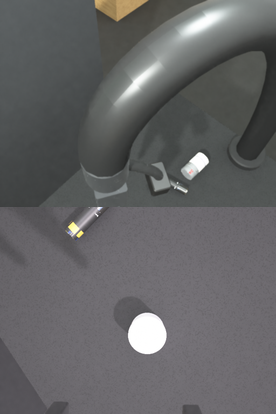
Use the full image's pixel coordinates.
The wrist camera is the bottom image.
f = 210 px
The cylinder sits 125 millimetres from the gripper's fingertips.
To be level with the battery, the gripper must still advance 142 millimetres.
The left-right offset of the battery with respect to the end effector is 58 millimetres to the left.
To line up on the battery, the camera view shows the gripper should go up.
